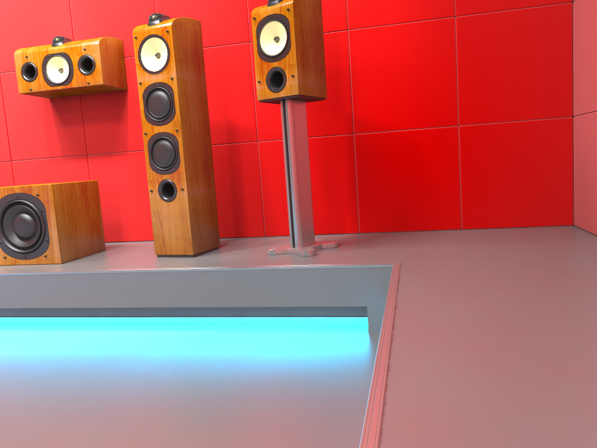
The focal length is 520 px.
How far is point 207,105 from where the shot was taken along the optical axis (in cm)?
237

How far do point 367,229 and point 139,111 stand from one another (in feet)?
4.53

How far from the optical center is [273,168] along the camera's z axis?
2682mm

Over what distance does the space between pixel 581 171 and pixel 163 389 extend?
1.94 metres

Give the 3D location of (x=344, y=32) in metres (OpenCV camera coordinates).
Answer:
(0.23, -0.93, 2.52)

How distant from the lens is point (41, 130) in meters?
2.95

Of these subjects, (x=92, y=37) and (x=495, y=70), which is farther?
(x=92, y=37)

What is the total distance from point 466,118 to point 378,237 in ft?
2.29

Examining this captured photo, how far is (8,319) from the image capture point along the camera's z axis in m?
2.39

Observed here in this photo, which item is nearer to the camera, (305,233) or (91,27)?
(305,233)

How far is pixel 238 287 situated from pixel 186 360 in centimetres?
35

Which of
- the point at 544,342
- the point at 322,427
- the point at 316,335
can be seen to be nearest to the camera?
the point at 544,342

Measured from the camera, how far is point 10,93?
2957mm

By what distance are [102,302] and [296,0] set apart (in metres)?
1.42

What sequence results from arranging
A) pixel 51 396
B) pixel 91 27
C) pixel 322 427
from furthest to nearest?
pixel 91 27 > pixel 51 396 > pixel 322 427

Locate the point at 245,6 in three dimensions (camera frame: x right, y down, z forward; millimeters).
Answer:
(-266, -1093, 2603)

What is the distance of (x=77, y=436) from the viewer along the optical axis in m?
1.27

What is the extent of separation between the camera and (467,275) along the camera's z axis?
1591 mm

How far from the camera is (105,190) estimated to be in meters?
2.91

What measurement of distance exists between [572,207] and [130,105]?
2295mm

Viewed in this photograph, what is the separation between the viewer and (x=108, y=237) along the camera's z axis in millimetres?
2944

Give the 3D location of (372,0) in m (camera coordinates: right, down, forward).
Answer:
(0.35, -1.07, 2.47)
